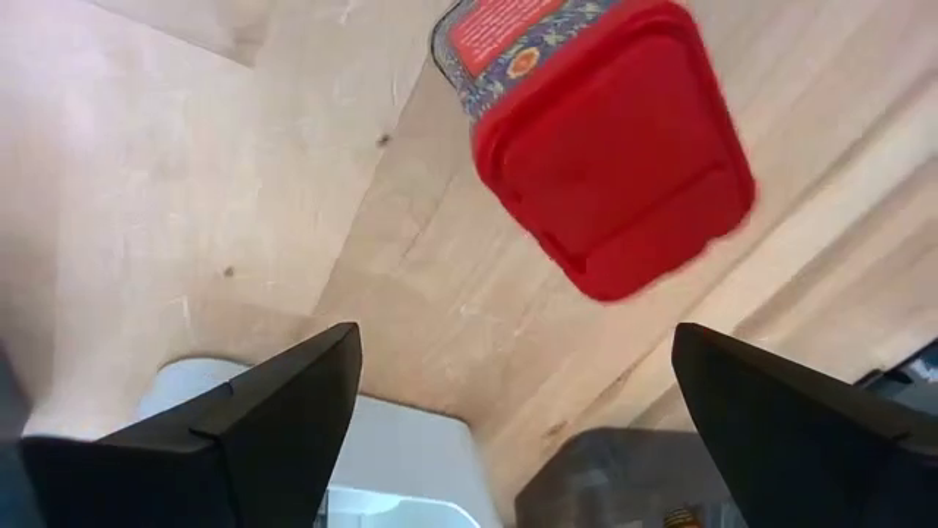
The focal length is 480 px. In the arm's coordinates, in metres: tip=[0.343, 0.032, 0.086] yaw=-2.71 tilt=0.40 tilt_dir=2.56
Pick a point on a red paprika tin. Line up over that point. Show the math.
Red paprika tin: pixel (613, 167)
Where the gripper would land: (448, 172)
Error right in the image ≈ 0.020 m
Error up in the image ≈ 0.040 m
Image right, in the arm's axes = (cos(yaw), sin(yaw)) = (cos(-2.71), sin(-2.71)) = (-0.908, -0.418)
Image up, in the arm's axes = (-sin(yaw), cos(yaw)) = (0.418, -0.908)
Move = error right × image right + error up × image up = 0.020 × (-0.908, -0.418) + 0.040 × (0.418, -0.908) = (-0.001, -0.045) m
Target = tip + move = (0.343, 0.032) + (-0.001, -0.045) = (0.342, -0.013) m
Distance to move = √((-0.001)² + (-0.045)²) = 0.045 m
Lined up before the move (within 0.02 m)? 0.045 ≥ 0.02, so no
